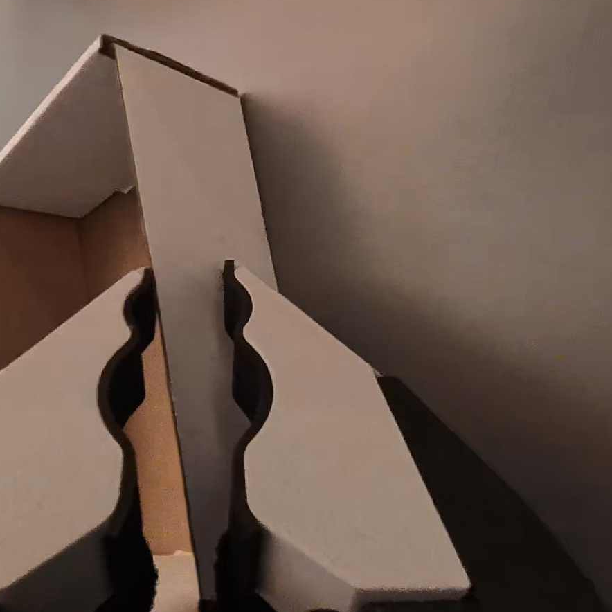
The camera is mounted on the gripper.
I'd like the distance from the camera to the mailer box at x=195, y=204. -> ~0.150 m
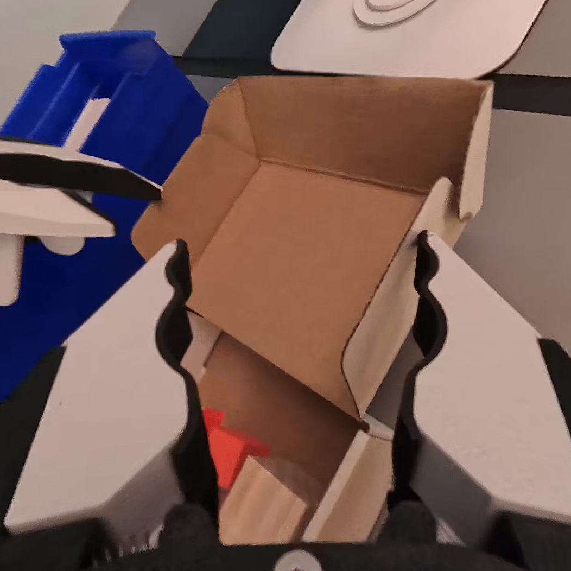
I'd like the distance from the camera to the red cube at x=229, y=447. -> ~0.237 m
